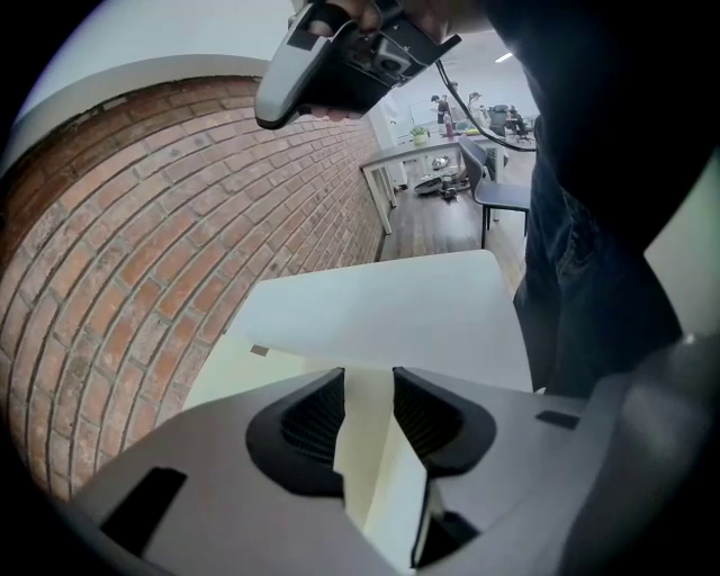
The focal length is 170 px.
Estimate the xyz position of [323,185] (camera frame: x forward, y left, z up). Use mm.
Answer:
(841, 219, 566)

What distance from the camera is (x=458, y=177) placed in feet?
6.40

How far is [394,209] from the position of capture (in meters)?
2.13

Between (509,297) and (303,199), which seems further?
(303,199)

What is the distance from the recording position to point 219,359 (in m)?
0.32

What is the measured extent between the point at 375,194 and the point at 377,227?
0.33 meters

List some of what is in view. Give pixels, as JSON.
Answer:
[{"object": "folder", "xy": [231, 366]}]

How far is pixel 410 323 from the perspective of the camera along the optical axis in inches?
8.94

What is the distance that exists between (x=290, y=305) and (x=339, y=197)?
882mm

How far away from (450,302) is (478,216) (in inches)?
69.63

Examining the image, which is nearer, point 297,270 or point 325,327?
point 325,327

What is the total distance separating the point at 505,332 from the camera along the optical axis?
0.17 metres

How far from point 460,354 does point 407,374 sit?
0.12m

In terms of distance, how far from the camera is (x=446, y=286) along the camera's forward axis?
24.1 centimetres

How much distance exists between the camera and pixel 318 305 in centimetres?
31.7

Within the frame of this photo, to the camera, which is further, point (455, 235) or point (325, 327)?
point (455, 235)

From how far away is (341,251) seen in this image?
981 mm

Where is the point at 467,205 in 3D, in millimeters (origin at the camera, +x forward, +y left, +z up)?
(1633, -1173, 929)
